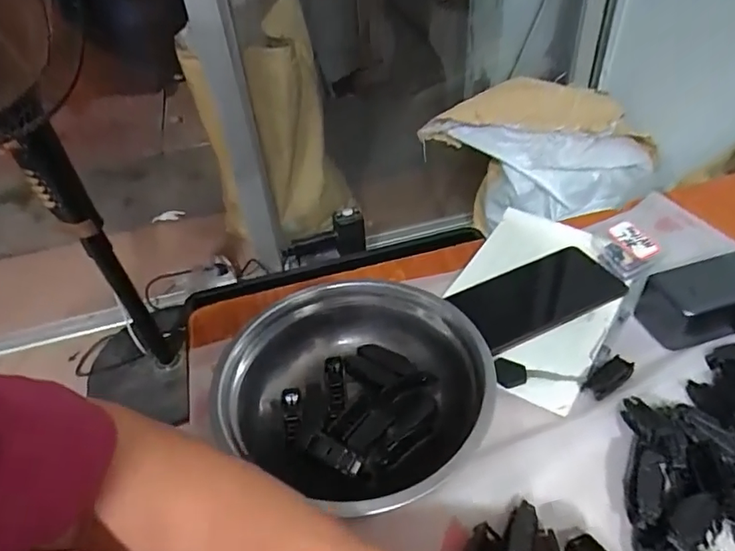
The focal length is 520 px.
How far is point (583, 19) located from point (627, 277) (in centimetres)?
82.8

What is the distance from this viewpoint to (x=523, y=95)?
1.083m

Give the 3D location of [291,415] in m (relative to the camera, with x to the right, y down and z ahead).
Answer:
(-0.062, 0.114, 0.419)

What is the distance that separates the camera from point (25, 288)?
70.76 inches

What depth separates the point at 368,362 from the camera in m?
0.445

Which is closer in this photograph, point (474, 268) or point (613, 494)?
point (613, 494)

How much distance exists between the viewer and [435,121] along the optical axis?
3.600 ft

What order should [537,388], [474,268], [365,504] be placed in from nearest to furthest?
[365,504] → [537,388] → [474,268]

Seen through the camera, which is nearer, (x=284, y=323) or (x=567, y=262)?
(x=284, y=323)

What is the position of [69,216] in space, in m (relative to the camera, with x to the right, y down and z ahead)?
(-0.486, -0.096, 0.844)

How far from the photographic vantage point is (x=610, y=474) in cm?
37.8

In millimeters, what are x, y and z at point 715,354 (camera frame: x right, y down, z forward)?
(288, 66, 428)

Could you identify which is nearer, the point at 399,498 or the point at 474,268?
the point at 399,498

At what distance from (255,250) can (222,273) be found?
0.247 meters

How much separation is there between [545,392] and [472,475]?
97 millimetres

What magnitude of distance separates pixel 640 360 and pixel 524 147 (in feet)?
2.372

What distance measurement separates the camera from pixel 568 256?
519mm

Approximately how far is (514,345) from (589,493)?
0.130 m

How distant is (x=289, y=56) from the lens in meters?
1.116

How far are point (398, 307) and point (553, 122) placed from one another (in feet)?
2.723

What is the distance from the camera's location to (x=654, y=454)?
353 mm

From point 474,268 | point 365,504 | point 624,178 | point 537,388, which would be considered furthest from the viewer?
point 624,178

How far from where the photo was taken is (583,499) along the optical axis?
36.9cm
